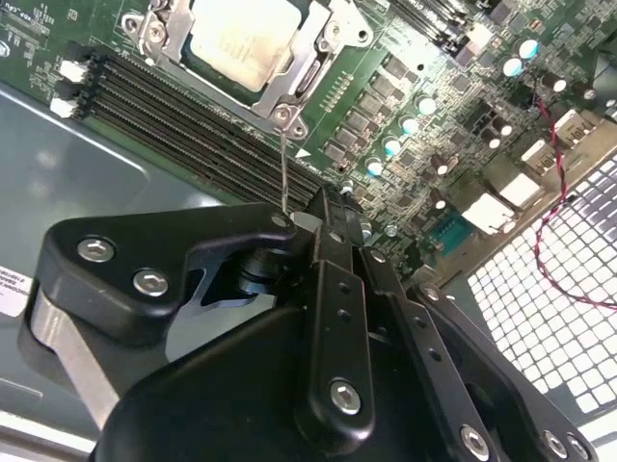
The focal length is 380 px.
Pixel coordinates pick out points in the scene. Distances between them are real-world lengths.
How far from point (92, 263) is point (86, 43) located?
0.168 metres

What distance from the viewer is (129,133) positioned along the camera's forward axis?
0.207 meters

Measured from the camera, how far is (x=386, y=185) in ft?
0.724

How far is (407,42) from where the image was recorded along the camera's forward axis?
17.9 cm

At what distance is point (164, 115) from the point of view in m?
0.202

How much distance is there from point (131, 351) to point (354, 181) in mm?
171

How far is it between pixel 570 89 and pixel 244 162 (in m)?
0.169

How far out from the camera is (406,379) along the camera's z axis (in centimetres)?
7.9

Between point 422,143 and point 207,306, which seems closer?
point 207,306

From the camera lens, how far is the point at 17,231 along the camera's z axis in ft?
0.587

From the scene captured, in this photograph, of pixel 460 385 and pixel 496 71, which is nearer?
pixel 460 385

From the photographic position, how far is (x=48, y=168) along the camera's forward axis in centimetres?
18.7

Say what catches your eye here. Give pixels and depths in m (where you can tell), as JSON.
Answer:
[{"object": "cpu cover", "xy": [314, 59], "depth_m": 0.180}, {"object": "thin wire locking lever", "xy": [282, 163]}]

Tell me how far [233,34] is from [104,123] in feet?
0.289

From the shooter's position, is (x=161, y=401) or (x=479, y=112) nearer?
(x=161, y=401)

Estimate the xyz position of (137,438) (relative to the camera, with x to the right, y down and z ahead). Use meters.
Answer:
(-0.022, 0.027, 0.049)

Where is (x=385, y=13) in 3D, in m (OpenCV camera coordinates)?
(0.036, -0.098, 0.172)

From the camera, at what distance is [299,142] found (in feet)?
0.684
